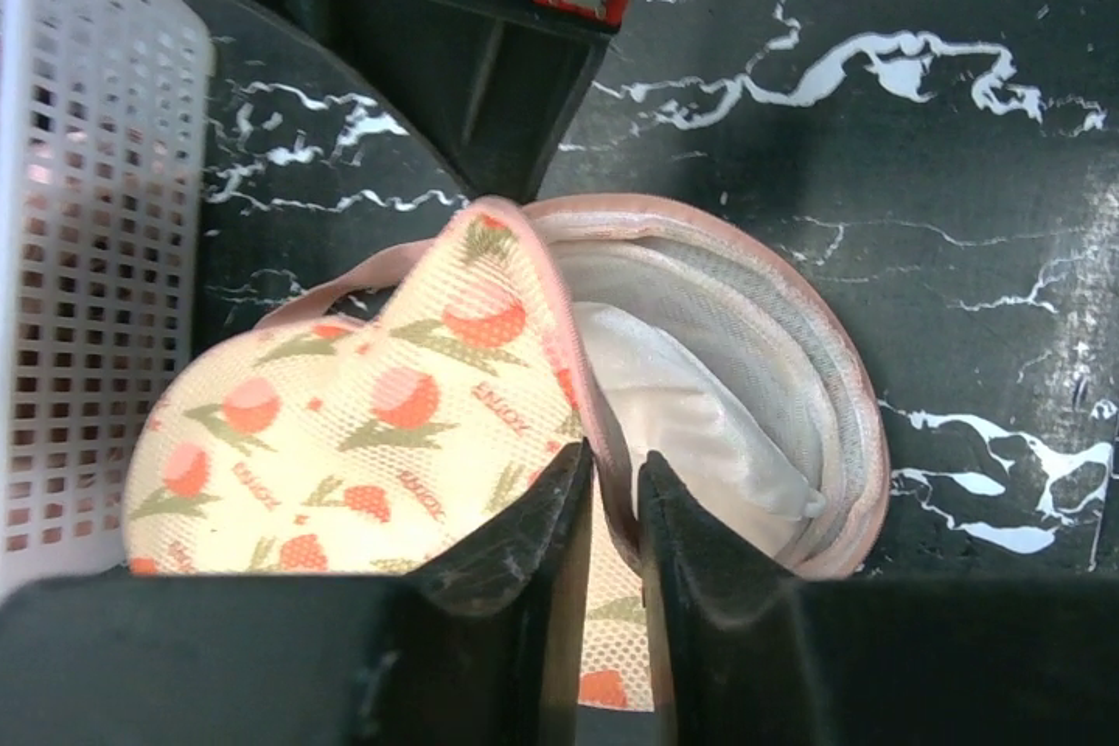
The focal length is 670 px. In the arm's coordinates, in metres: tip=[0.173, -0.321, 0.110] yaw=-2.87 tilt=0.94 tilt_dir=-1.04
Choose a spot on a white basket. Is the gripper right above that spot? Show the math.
White basket: at (104, 61)
Where the gripper would land: (716, 436)
Error right in the picture ≈ -0.252 m
Error up in the picture ≈ 0.161 m
Picture right, in the arm's axes = (cos(yaw), sin(yaw)) = (cos(-2.87), sin(-2.87)) = (-0.963, -0.268)
Picture up, in the arm's axes = (-sin(yaw), cos(yaw)) = (0.268, -0.963)
Move = error right · picture right + error up · picture up = -0.252 · (-0.963, -0.268) + 0.161 · (0.268, -0.963) = (0.286, -0.088) m
New position = tip + move = (0.173, -0.321) + (0.286, -0.088) = (0.459, -0.409) m
Distance to move = √(0.286² + (-0.088)²) = 0.299 m
Lined up (within 0.02 m)? 0.299 ≥ 0.02, so no
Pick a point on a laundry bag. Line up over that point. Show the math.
Laundry bag: at (389, 446)
Where the gripper would land: (716, 436)
Error right in the picture ≈ -0.108 m
Error up in the picture ≈ -0.002 m
Picture right, in the arm's axes = (cos(yaw), sin(yaw)) = (cos(-2.87), sin(-2.87)) = (-0.963, -0.268)
Picture up, in the arm's axes = (-sin(yaw), cos(yaw)) = (0.268, -0.963)
Move = error right · picture right + error up · picture up = -0.108 · (-0.963, -0.268) + (-0.002) · (0.268, -0.963) = (0.103, 0.031) m
New position = tip + move = (0.173, -0.321) + (0.103, 0.031) = (0.276, -0.290) m
Distance to move = √(0.103² + 0.031²) = 0.108 m
Lined up to begin with (within 0.02 m)? 0.108 ≥ 0.02, so no
